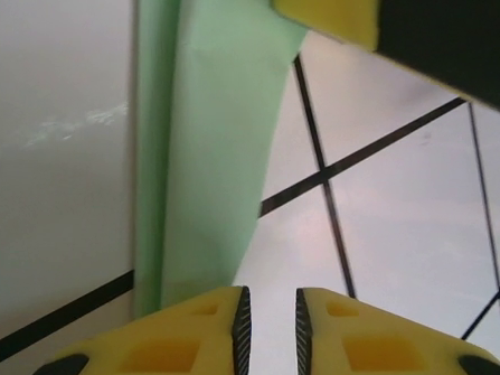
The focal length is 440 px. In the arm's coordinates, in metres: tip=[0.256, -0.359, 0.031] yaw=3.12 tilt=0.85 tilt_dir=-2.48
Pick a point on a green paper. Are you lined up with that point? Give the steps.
Green paper: pixel (208, 99)
Going straight down, the gripper lands at: (216, 285)
Offset right in the image ≈ -0.003 m
Offset up in the image ≈ 0.046 m
Image right, in the arm's axes = (cos(yaw), sin(yaw)) = (cos(3.12), sin(3.12)) = (-1.000, 0.022)
Image up, in the arm's axes = (-sin(yaw), cos(yaw)) = (-0.022, -1.000)
Move = offset right · image right + offset up · image up = -0.003 · (-1.000, 0.022) + 0.046 · (-0.022, -1.000) = (0.002, -0.046) m
Target = tip + move = (0.256, -0.359) + (0.002, -0.046) = (0.258, -0.405) m
Length of the move = √(0.002² + (-0.046)²) = 0.046 m
Lined up (within 0.02 m)? 0.046 ≥ 0.02, so no
